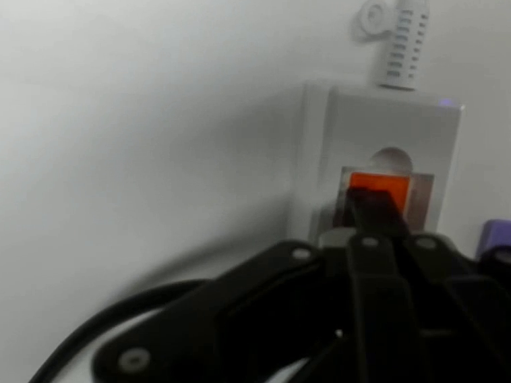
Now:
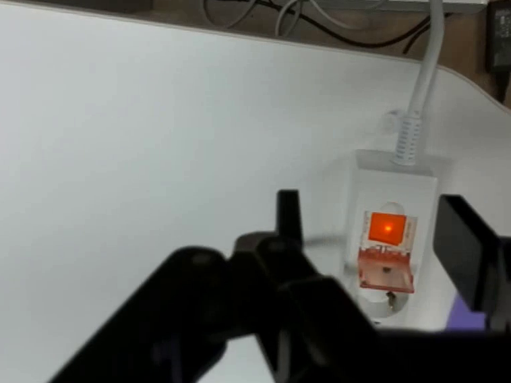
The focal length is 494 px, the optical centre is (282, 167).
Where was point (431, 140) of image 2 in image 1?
[428, 63]
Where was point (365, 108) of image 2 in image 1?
[328, 2]
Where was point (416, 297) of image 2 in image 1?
hidden
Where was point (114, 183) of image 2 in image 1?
out of view
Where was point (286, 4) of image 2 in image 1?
hidden
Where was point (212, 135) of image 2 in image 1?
[52, 43]
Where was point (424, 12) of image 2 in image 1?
hidden
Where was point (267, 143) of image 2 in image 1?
[158, 62]
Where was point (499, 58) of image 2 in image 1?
hidden
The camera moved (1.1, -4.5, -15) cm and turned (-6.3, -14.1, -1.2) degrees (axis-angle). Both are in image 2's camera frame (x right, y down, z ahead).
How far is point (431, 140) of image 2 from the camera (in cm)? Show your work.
Same point in image 1: (428, 63)
Lens distortion: small
Without the rotation = (428, 63) rotated by (6.3, 14.1, 1.2) degrees = (585, -6)
Shift in x = 585 − 431 = 154 px
Pixels from centre = 585 − 282 = 303 px
Depth = (focal length × move right − pixels from centre × move ahead) / shift = (494 × 1.1 − 303 × (-15)) / 154 = (543.4 − (-4545)) / 154 = 5088.4 / 154 = 33.0 cm
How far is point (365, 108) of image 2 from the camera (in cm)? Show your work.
Same point in image 1: (328, 2)
Lens distortion: small
Without the rotation = (328, 2) rotated by (6.3, 14.1, 1.2) degrees = (466, -71)
Shift in y = -71 − 108 = -179 px
Pixels from centre = -71 − 167 = -238 px
Depth = (focal length × move down − pixels from centre × move ahead) / shift = (494 × (-4.5) − (-238) × (-15)) / (-179) = (-2223 − 3570) / (-179) = -5793 / (-179) = 32.4 cm
